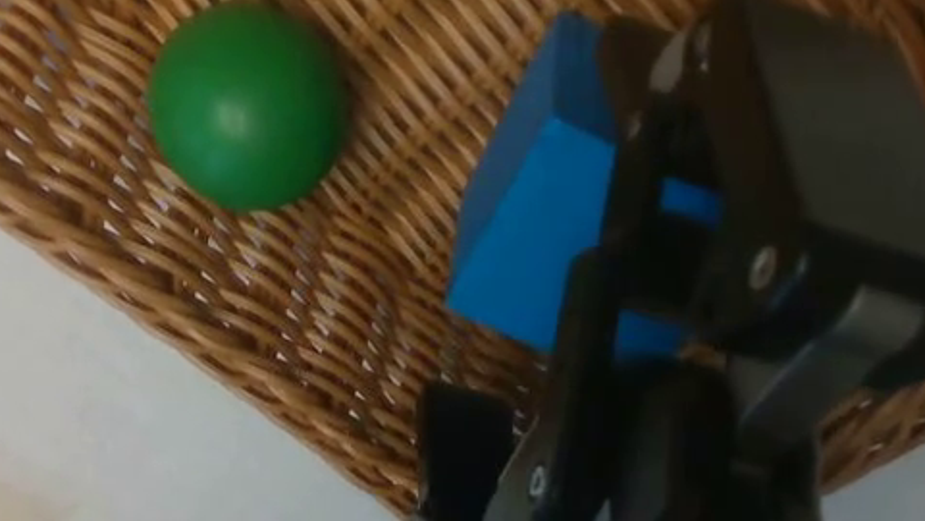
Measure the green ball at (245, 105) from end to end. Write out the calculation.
Actual size ≈ 4.3 cm
Opposite edges: (156, 60), (338, 152)
Size in pixels = √((338 - 156)² + (152 - 60)²) = 204 px
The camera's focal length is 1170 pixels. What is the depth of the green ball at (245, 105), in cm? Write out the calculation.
Depth = focal length · actual size / size in pixels = 1170 · 4.3 / 204 = 24.7 cm
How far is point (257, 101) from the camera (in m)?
0.243
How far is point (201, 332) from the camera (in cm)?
26.8
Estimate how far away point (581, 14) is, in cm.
24.9
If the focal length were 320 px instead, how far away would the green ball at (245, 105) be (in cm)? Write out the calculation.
Depth = focal length · actual size / size in pixels = 320 · 4.3 / 204 = 6.7 cm
